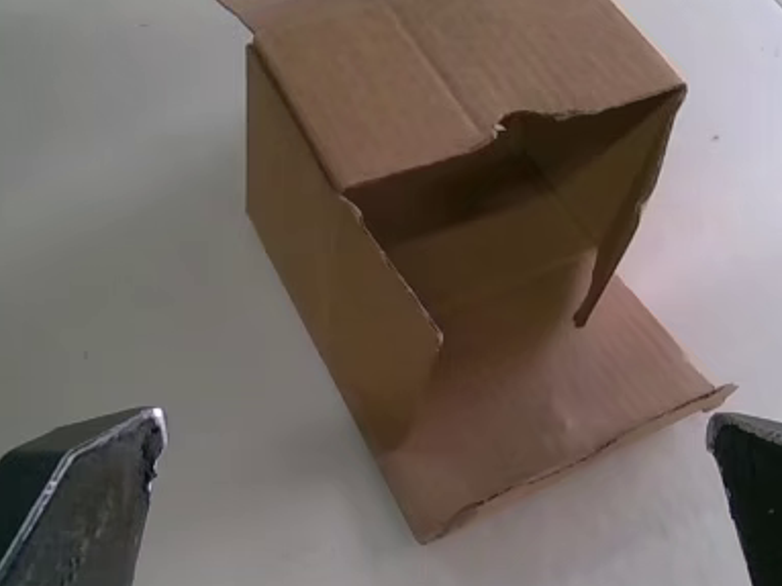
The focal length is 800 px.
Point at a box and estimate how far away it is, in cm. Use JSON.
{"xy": [462, 113], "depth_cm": 18.4}
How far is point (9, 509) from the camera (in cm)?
6.8
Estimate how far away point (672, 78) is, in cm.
19.2
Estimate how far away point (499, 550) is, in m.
0.198
